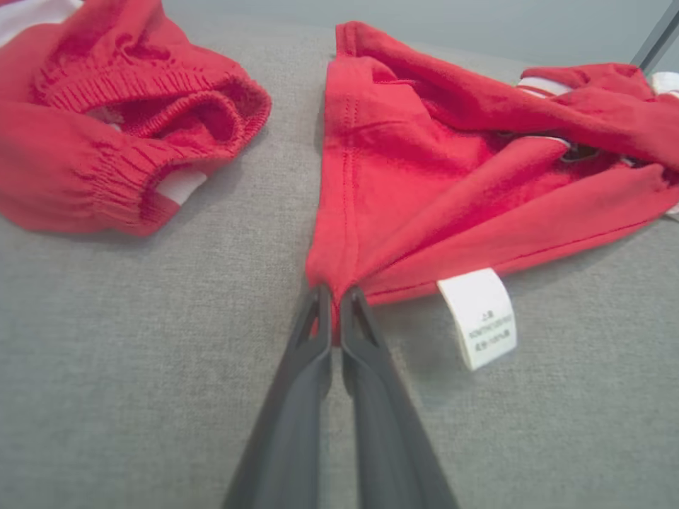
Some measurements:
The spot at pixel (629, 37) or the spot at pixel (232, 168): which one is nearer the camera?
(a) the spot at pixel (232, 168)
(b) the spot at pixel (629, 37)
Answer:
a
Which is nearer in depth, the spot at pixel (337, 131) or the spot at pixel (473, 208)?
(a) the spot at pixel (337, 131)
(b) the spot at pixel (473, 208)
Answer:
b
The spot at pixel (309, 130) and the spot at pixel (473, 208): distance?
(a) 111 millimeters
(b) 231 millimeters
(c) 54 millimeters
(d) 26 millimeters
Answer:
a
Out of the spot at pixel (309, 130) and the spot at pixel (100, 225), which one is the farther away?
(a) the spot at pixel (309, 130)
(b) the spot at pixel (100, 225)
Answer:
a
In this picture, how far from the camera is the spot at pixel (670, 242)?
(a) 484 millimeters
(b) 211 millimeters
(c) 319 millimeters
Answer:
b
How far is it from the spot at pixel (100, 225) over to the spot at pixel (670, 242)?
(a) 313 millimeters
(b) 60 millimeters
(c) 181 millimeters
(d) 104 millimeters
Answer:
a
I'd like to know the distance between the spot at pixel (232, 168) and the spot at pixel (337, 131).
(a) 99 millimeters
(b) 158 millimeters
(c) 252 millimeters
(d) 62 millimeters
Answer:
d
